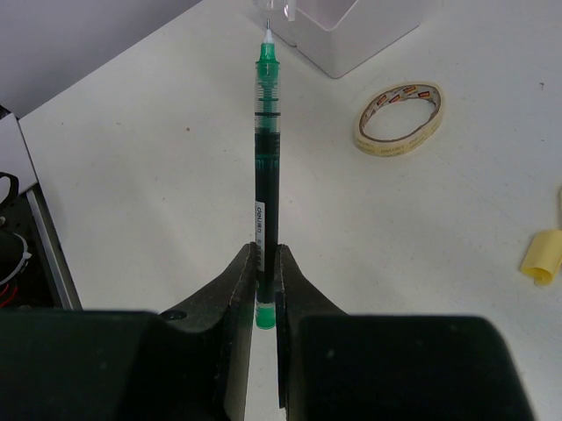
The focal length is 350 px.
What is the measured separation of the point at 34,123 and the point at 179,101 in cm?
25.6

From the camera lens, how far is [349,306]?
0.992 feet

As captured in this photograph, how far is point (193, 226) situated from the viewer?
1.245 ft

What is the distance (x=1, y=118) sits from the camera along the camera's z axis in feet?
1.869

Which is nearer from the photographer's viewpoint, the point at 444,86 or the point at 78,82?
the point at 444,86

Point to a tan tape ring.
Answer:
(400, 114)

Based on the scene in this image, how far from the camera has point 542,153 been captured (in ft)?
1.064

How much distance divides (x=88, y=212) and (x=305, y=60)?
344mm

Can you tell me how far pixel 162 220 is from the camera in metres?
0.393

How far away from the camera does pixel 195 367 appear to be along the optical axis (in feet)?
0.172

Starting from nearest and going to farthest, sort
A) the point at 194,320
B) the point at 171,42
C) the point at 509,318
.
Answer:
the point at 194,320 → the point at 509,318 → the point at 171,42

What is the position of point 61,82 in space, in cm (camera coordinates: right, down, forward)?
(-38.7, -23.5, 59.8)

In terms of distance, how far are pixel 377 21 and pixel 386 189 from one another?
201 millimetres

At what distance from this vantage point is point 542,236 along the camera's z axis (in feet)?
0.912

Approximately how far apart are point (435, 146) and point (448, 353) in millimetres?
364

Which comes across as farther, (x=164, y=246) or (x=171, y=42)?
(x=171, y=42)

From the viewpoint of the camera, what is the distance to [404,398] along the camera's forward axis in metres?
0.029

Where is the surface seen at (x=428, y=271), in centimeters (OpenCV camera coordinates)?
(12.9, 4.9, 30.0)

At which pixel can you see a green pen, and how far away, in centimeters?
(264, 159), 12.7 centimeters
